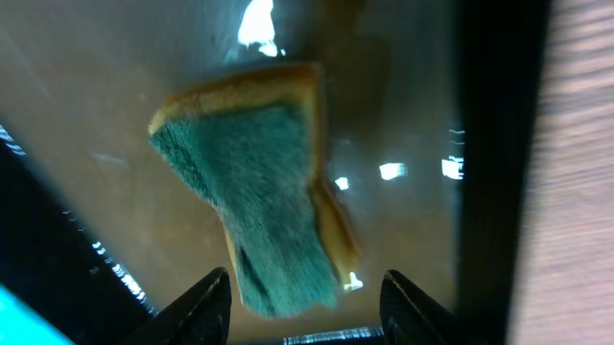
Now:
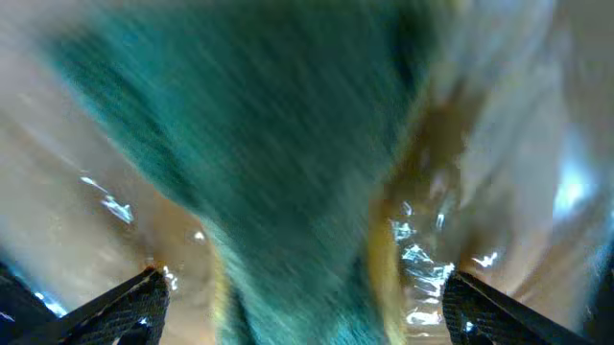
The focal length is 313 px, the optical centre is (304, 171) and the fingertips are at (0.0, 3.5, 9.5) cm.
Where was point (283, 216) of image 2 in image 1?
[251, 197]
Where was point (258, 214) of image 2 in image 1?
[240, 197]
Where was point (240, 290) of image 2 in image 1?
[243, 247]
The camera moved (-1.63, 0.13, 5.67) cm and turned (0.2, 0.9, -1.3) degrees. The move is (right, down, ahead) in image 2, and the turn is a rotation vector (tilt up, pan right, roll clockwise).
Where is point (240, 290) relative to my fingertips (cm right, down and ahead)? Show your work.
In image 1: (243, 247)
Lens distortion: small
Corrected for the turn = (243, 247) rotated by (-0.2, -0.9, 1.3) degrees = (236, 247)
Shift in y = 247 - 290 = -43 px
Pixels from centre = 247 - 171 = 76 px
Depth = (focal length * move down - pixels from centre * move ahead) / shift = (313 * 0.13 - 76 * 5.67) / (-43) = (40.69 - 430.92) / (-43) = -390.23 / (-43) = 9.1 cm
Right of the camera = (x - centre x) * depth / focal length = (240 - 304) * 9.1 / 313 = -1.9 cm
Down from the camera = (y - centre y) * depth / focal length = (290 - 171) * 9.1 / 313 = 3.5 cm
From the fingertips = (right, down, depth) - fingertips = (-1.9, 3.5, 9.1) - (0.0, 3.5, 9.5) = (-1.9, 0.0, -0.4) cm
Would the fingertips close on that exact spot? yes
